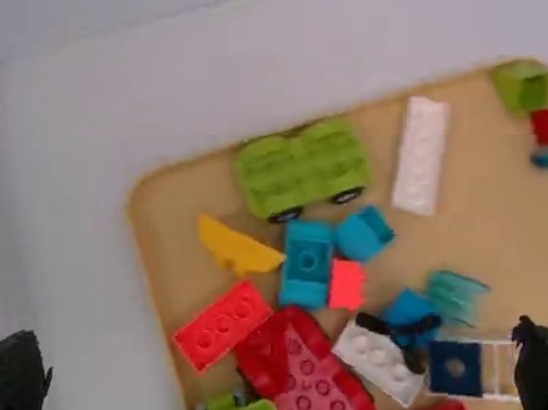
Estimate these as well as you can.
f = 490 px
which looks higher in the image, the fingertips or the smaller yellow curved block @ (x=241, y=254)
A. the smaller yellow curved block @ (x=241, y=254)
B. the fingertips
A
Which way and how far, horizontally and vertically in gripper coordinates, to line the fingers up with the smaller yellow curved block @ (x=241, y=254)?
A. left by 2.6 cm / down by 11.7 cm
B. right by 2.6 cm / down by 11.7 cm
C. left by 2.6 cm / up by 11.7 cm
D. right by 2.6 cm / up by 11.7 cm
A
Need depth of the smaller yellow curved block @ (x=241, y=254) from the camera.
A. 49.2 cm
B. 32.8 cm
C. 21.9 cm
B
